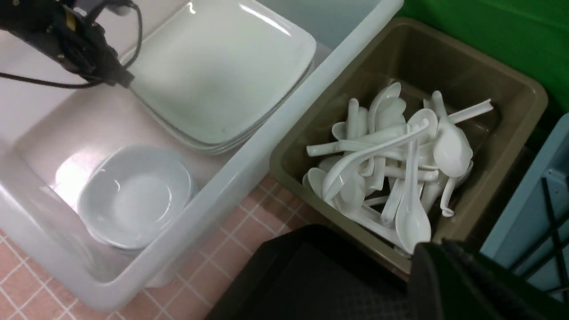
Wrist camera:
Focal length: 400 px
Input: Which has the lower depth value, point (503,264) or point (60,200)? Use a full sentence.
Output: The nearer to the camera, of point (503,264) and point (60,200), is point (503,264).
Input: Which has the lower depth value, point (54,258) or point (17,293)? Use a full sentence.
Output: The nearer to the camera, of point (54,258) and point (17,293), is point (54,258).
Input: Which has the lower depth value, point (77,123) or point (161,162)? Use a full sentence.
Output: The nearer to the camera, of point (77,123) and point (161,162), is point (161,162).
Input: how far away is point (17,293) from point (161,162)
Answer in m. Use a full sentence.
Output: Point (17,293) lies at a distance from point (161,162) of about 0.25 m.
